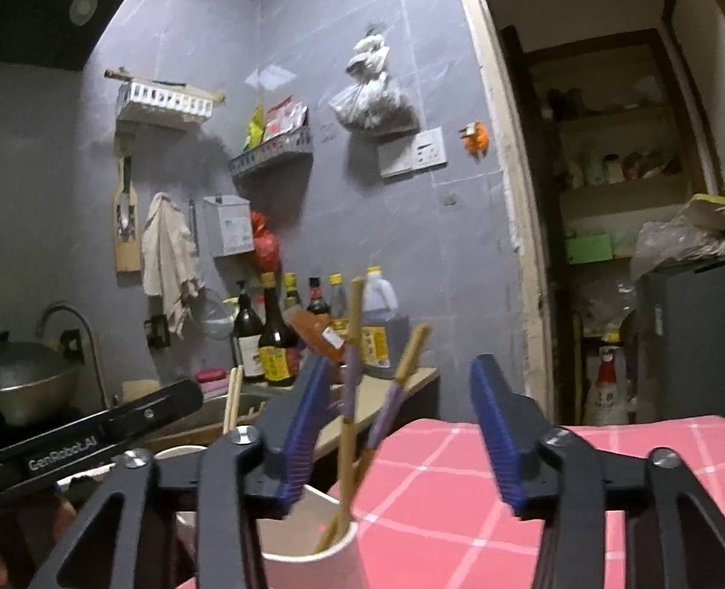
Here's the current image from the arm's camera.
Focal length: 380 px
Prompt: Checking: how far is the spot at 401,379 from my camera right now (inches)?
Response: approx. 7.0 inches

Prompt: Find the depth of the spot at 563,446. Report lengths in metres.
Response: approx. 0.075 metres

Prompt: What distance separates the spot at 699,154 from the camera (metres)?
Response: approx. 1.221 metres

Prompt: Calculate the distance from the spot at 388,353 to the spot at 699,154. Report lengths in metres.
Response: approx. 1.833 metres

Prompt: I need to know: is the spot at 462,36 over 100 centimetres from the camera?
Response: no

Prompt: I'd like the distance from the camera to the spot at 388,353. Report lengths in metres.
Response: approx. 0.827 metres

